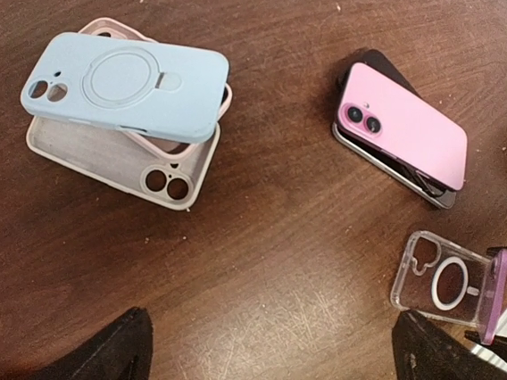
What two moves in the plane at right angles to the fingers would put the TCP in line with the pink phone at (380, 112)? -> Right 9.0 cm, up 3.7 cm.
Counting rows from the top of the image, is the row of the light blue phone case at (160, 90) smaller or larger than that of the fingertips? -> Smaller.
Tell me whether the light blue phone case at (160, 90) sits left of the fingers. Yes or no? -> Yes.
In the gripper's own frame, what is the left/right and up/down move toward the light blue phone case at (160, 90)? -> Left 7.6 cm, up 6.1 cm.
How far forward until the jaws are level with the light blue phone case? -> 13.0 cm.
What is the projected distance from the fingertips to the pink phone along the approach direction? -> 17.6 cm.
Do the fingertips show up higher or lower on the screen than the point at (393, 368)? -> Higher.
